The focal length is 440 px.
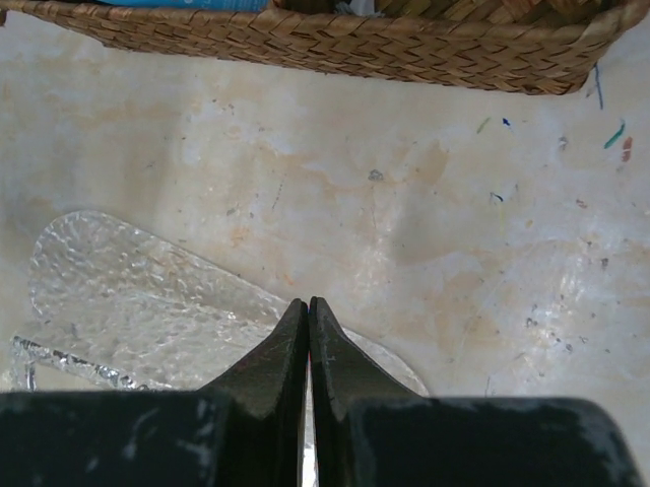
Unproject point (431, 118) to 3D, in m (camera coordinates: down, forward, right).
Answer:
(-0.060, 0.209, 0.050)

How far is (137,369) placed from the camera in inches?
7.78

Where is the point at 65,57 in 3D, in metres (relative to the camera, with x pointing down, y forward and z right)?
(-0.117, 0.272, -0.163)

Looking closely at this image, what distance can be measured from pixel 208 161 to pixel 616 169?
203mm

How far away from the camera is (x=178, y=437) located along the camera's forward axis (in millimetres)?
31

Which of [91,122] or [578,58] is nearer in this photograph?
[578,58]

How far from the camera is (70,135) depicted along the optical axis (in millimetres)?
280

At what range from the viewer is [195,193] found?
25.7cm

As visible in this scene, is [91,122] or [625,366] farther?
[91,122]

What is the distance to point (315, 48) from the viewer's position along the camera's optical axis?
165mm

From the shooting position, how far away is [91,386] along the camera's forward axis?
0.189 m

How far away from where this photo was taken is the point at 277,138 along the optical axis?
0.235 metres

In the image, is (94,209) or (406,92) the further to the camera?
(94,209)

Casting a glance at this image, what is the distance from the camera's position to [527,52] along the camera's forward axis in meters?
0.137

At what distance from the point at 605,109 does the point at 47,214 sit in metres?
0.331

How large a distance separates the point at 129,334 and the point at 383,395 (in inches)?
7.30

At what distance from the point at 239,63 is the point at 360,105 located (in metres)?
0.071
